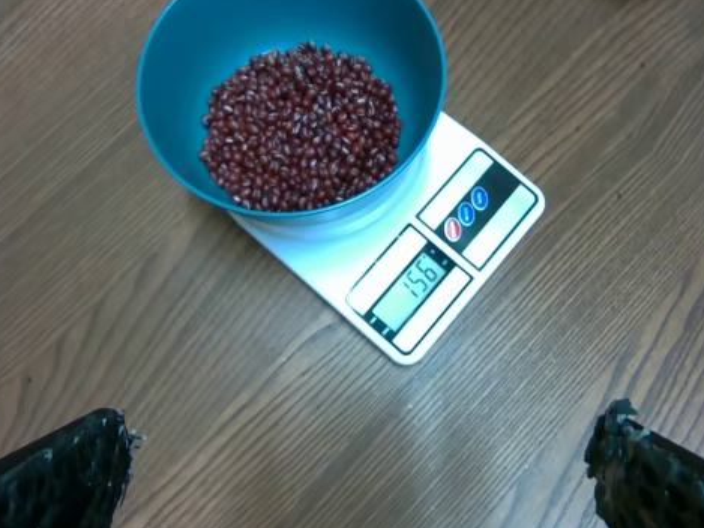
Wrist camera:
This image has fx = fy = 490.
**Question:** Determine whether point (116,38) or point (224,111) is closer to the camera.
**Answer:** Closer: point (224,111)

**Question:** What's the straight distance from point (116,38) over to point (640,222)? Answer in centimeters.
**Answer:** Around 42.7cm.

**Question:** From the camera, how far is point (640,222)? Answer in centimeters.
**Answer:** Its depth is about 33.2cm.

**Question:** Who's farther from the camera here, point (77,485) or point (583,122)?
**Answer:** That's point (583,122).

